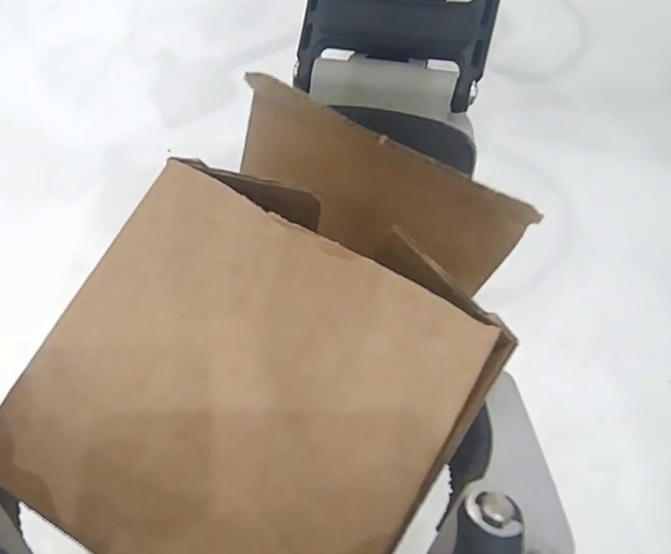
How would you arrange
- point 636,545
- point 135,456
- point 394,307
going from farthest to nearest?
point 636,545 → point 394,307 → point 135,456

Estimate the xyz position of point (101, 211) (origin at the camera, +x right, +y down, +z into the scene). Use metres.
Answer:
(-0.103, -0.031, 0.210)

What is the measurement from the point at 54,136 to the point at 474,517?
9.53 inches

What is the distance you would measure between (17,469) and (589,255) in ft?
0.710

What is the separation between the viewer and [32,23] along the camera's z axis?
26.5 cm

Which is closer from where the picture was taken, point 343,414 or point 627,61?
point 343,414

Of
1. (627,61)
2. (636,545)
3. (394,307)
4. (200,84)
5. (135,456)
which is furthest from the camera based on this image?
(627,61)

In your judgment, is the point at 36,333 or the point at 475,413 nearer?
the point at 475,413

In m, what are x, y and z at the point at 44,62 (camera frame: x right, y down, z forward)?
(-0.153, -0.117, 0.251)

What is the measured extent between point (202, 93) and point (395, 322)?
7.42 inches

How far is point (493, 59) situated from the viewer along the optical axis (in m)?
0.268

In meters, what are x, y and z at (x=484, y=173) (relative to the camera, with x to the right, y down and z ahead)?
(0.063, -0.044, 0.235)

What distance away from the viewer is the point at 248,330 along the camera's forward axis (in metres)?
0.100

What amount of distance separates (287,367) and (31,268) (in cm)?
15.6

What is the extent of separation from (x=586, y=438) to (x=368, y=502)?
4.87 inches

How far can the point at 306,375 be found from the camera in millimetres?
98

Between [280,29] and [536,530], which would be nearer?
[536,530]

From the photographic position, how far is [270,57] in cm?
25.9

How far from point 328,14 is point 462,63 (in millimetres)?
38

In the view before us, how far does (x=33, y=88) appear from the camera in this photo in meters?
0.242

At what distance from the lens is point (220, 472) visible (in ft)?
0.288

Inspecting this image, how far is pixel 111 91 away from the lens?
0.243 meters

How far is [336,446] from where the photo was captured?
3.69 inches
